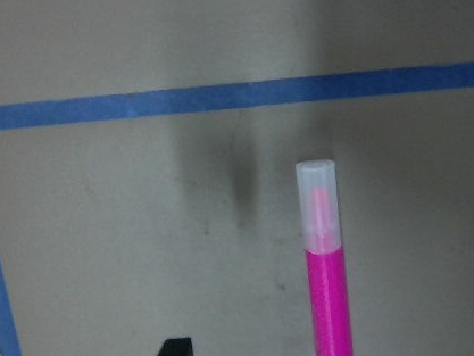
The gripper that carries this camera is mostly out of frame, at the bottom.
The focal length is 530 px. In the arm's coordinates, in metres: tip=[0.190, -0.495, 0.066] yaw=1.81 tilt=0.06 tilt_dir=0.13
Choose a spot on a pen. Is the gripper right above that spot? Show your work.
Pen: pixel (329, 339)
Going straight down, the gripper lands at: (342, 274)
Gap right in the picture ≈ -0.006 m
Gap up in the picture ≈ -0.028 m
Picture right, in the arm's axes = (cos(yaw), sin(yaw)) = (cos(1.81), sin(1.81)) = (-0.237, 0.972)
Picture up, in the arm's axes = (-sin(yaw), cos(yaw)) = (-0.972, -0.237)
Move = gap right · picture right + gap up · picture up = -0.006 · (-0.237, 0.972) + (-0.028) · (-0.972, -0.237) = (0.029, 0.001) m
New position = tip + move = (0.190, -0.495) + (0.029, 0.001) = (0.219, -0.494) m
Length of the move = √(0.029² + 0.001²) = 0.029 m
Lined up (within 0.02 m)? 0.029 ≥ 0.02, so no
